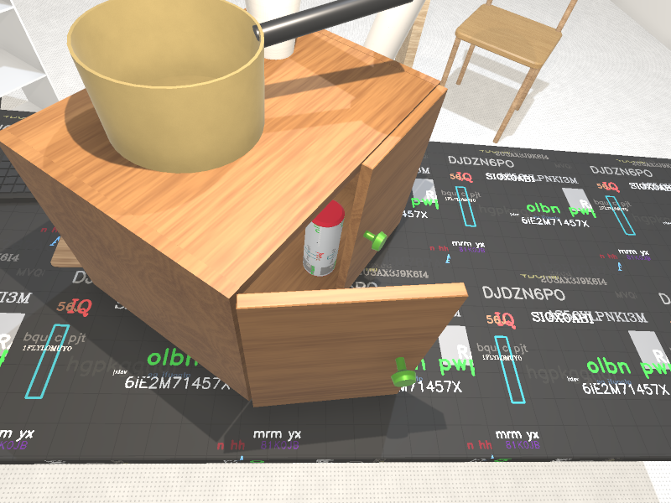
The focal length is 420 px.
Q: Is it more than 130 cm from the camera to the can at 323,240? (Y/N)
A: N
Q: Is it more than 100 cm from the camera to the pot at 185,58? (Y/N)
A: N
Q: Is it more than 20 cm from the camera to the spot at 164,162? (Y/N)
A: Y
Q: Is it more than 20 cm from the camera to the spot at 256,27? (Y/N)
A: Y
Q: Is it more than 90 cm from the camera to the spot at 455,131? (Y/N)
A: Y
